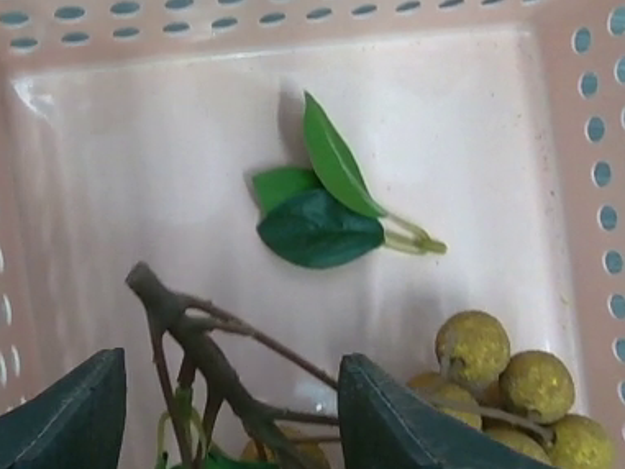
I'd like to know the width of the green leaf at (310, 228).

roughly 3.2 centimeters

Distance of the green leaf at (310, 228) from the lens?

The camera is 21.0 centimeters from the green leaf at (310, 228).

